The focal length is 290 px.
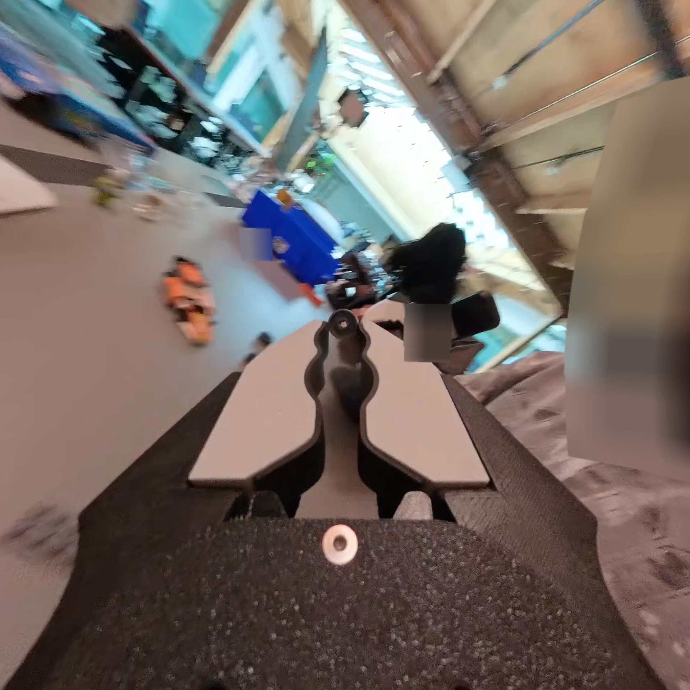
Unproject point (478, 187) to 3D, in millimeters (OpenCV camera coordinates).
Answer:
(2273, -2681, 4915)

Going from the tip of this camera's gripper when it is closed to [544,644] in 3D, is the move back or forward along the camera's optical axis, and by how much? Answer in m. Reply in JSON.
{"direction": "back", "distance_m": 0.104}

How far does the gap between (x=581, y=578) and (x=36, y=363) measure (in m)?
0.255

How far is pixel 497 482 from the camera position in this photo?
2.50 inches

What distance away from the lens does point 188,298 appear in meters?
0.318

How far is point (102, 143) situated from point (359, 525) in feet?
1.961

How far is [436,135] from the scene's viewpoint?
15.095ft

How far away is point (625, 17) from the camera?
2.229m

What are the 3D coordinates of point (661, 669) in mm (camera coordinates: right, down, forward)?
(216, 221, 197)

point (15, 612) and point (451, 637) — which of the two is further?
point (15, 612)

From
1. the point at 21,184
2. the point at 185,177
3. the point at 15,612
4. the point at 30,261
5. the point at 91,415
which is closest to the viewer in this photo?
the point at 15,612

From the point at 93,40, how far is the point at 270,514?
3998 millimetres

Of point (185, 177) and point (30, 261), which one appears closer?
point (30, 261)

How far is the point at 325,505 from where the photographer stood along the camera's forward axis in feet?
0.868

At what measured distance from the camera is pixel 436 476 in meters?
0.064

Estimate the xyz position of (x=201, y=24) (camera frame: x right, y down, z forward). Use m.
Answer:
(-2.141, -4.765, 4.306)

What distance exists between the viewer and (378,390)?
88 millimetres

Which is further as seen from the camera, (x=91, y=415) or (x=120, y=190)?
(x=120, y=190)

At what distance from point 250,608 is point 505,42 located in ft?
16.238

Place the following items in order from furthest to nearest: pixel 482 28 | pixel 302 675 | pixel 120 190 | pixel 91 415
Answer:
pixel 482 28
pixel 120 190
pixel 91 415
pixel 302 675

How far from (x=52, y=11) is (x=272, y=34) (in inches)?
120.99

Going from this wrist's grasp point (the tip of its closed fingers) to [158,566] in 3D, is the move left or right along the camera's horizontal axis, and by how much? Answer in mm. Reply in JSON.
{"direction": "left", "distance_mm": 28}

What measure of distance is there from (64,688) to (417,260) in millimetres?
394

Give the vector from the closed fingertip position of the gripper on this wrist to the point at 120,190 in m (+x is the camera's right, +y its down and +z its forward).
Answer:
(-0.310, -0.205, 0.258)

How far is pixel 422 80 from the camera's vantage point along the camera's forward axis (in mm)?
4311

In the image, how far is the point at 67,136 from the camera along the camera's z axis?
15.62 inches

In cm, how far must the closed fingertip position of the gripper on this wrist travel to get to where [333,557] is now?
10.4
